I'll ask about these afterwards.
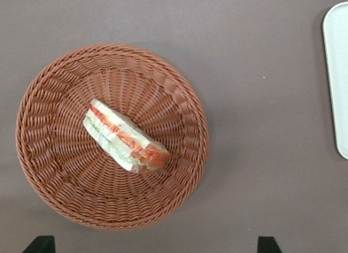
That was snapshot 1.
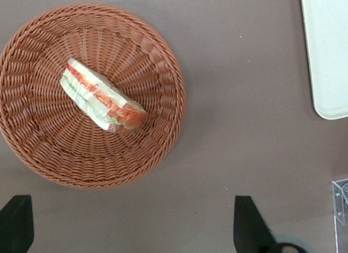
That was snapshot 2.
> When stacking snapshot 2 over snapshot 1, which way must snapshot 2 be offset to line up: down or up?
Down
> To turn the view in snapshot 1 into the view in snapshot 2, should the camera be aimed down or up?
Down
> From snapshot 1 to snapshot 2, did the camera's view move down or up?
Down
